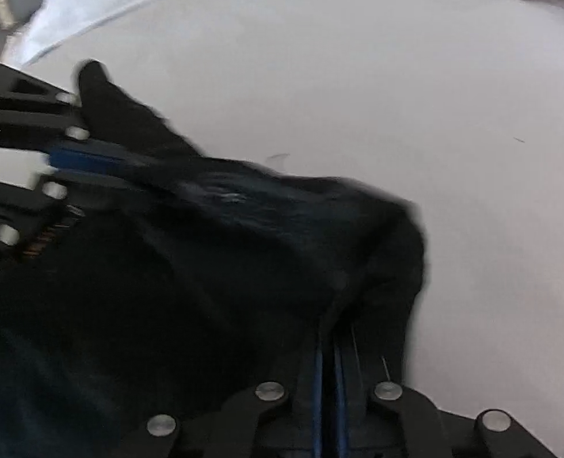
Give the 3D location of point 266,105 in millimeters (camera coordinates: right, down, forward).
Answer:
(-15, -106, 294)

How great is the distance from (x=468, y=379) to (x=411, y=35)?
372 mm

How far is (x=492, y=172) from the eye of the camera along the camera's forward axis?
0.223 metres

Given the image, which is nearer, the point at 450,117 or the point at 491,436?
the point at 491,436

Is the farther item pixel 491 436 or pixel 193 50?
pixel 193 50

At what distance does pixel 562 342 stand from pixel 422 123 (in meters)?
0.194

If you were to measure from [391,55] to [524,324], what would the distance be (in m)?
0.293

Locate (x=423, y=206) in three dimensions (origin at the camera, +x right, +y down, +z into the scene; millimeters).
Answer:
(90, -15, 215)

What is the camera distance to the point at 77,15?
1.912 feet

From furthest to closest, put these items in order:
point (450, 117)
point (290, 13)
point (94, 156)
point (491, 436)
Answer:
point (290, 13), point (450, 117), point (94, 156), point (491, 436)

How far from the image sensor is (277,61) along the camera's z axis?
0.340m

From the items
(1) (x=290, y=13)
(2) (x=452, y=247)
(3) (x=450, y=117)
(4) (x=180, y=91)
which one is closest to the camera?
(2) (x=452, y=247)

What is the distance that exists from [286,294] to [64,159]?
0.307 feet

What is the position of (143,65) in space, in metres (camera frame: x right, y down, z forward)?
(-0.177, -0.199, 0.383)

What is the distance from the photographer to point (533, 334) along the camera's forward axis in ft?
0.510

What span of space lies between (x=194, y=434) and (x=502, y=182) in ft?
0.810

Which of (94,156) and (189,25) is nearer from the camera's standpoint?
(94,156)

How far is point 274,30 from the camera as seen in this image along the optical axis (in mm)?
390

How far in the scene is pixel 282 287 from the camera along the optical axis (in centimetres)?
12.4

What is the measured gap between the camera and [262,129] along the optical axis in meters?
0.275

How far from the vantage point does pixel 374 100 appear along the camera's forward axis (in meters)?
0.283

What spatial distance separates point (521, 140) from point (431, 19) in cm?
25.1

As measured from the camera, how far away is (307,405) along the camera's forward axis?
2.80 inches
